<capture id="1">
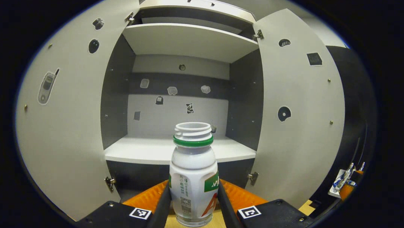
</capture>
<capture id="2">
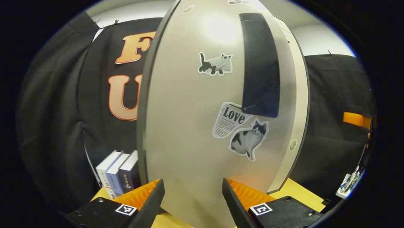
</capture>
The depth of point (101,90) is 0.553 metres.
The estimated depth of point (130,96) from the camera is 0.588 metres.
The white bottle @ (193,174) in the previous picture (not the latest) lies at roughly 0.090 metres from the camera.
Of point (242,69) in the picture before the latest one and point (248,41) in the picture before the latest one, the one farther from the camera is point (242,69) in the picture before the latest one.
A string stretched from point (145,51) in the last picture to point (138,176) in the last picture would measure 0.742 metres.
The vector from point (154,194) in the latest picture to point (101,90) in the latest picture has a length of 0.797 metres.
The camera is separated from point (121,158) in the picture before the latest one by 0.239 metres.
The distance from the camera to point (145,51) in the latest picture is 0.592 metres.
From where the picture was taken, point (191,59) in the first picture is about 0.539 metres away.
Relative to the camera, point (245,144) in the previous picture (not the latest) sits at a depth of 0.443 metres.
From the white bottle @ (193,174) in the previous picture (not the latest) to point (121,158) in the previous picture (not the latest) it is 0.257 metres.
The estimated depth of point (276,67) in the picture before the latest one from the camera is 0.284 metres.
